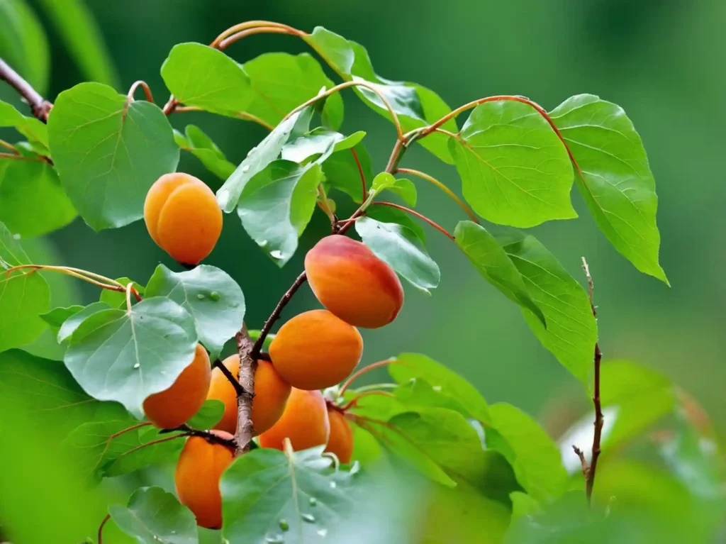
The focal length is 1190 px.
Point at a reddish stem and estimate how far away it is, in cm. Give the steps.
Position in the image: (417, 215)
Edges: (373, 202), (454, 238)
Size in the image = sqrt((454 - 373)^2 + (238 - 202)^2) = 89 px
Real size ≈ 3.8 cm
Depth = focal length * real size / size in the image = 1190 * 3.8 / 89 = 50.8 cm
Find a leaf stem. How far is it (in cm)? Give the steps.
Position in the image: (442, 188)
Edges: (399, 168), (478, 219)
Size in the image = sqrt((478 - 399)^2 + (219 - 168)^2) = 94 px
Real size ≈ 4.3 cm
Depth = focal length * real size / size in the image = 1190 * 4.3 / 94 = 54.4 cm
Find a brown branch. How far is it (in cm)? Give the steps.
Position in the image: (246, 391)
Edges: (243, 453), (246, 325)
Size in the image = sqrt((246 - 243)^2 + (453 - 325)^2) = 128 px
Real size ≈ 5.0 cm
Depth = focal length * real size / size in the image = 1190 * 5.0 / 128 = 46.5 cm
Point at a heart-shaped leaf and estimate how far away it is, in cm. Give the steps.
Position in the image: (109, 152)
Edges: (88, 83), (129, 222)
Size in the image = sqrt((129 - 88)^2 + (222 - 83)^2) = 145 px
Real size ≈ 6.4 cm
Depth = focal length * real size / size in the image = 1190 * 6.4 / 145 = 52.5 cm
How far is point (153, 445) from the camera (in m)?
0.474
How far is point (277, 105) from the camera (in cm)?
60.1
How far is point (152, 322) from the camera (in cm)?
42.8
